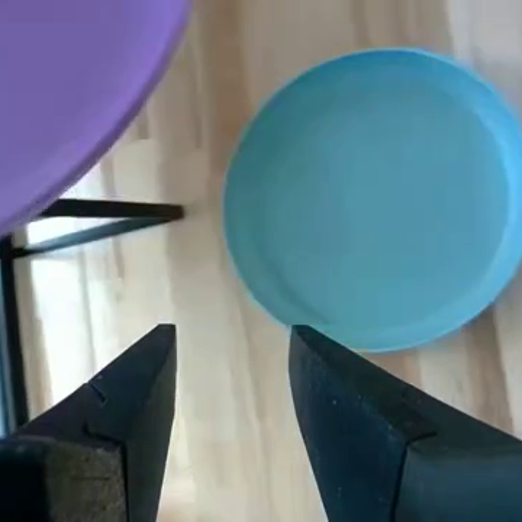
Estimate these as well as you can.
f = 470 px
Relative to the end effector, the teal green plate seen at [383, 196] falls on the right.
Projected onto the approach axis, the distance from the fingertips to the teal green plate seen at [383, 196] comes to 198mm.
